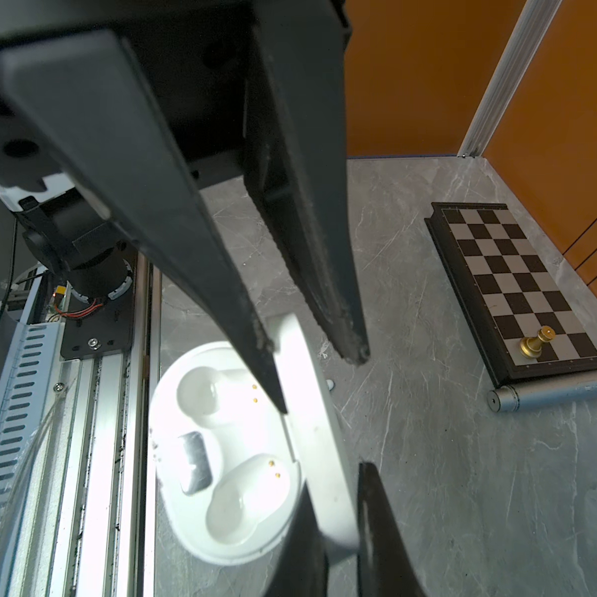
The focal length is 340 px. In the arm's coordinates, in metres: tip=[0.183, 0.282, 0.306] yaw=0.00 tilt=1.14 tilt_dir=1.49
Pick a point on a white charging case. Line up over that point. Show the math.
White charging case: at (269, 450)
Going straight down, the gripper lands at: (339, 479)
Error right in the picture: about -0.020 m
Error up in the picture: about 0.006 m
Picture right, in the arm's axes = (cos(yaw), sin(yaw)) = (cos(0.00), sin(0.00)) = (1.000, 0.000)
Picture up, in the arm's axes = (-sin(yaw), cos(yaw)) = (0.000, 1.000)
Move = error right * picture right + error up * picture up = -0.020 * (1.000, 0.000) + 0.006 * (0.000, 1.000) = (-0.020, 0.006) m
New position = tip + move = (0.183, 0.282) + (-0.020, 0.006) = (0.163, 0.288) m
Distance to move = sqrt((-0.020)^2 + 0.006^2) = 0.021 m
Already lined up (within 0.02 m)? 0.021 >= 0.02, so no
